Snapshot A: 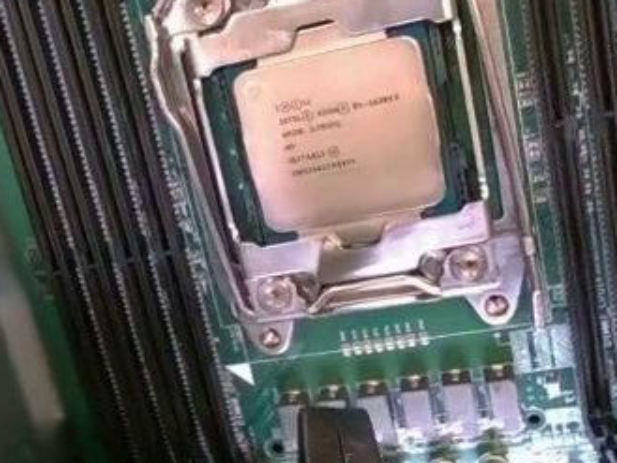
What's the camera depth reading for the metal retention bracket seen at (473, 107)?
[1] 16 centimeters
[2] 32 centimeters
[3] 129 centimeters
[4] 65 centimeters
1
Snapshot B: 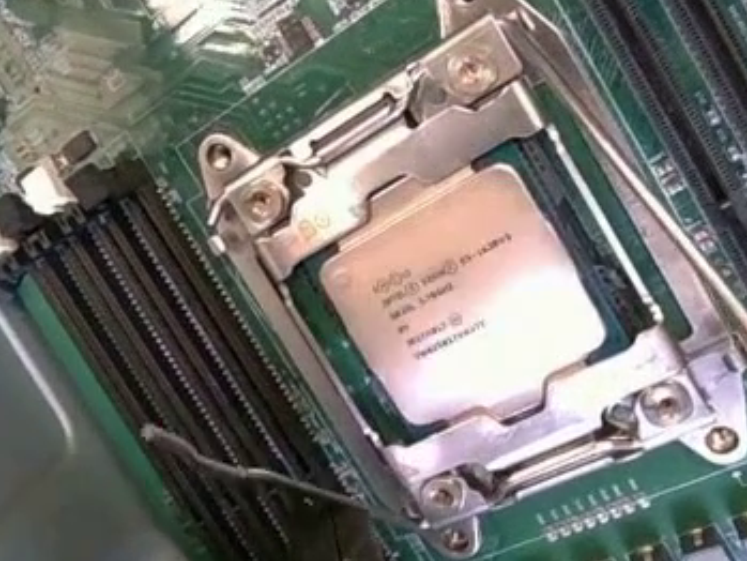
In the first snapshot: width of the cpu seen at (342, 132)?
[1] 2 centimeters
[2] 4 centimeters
2
